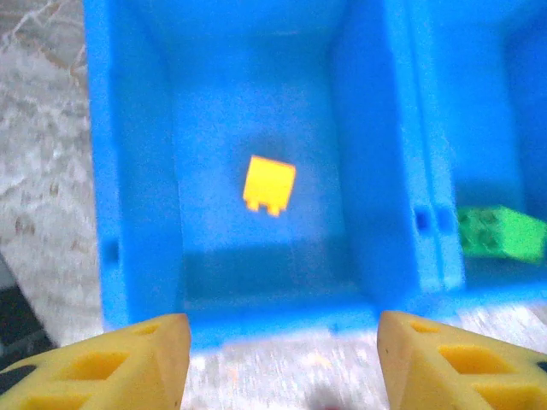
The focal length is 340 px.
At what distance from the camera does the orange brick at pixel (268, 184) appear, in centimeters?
It's about 23.4 cm away.
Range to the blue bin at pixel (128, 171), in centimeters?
It's about 16.1 cm away.
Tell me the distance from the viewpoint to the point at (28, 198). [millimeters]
Estimated at 252 mm.
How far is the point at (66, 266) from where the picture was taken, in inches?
9.9 in or so.
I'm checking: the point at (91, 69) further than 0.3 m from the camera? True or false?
False.
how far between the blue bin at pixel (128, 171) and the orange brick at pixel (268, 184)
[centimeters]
That's roughly 9.8 cm.
